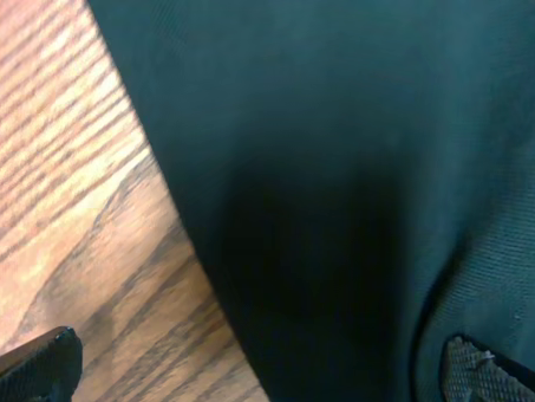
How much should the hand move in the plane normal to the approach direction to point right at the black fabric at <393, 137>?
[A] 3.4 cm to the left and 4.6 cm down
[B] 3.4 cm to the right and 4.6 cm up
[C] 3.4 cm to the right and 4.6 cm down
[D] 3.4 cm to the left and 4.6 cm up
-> [B] 3.4 cm to the right and 4.6 cm up
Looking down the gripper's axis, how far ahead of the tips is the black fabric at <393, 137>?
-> 2.8 cm
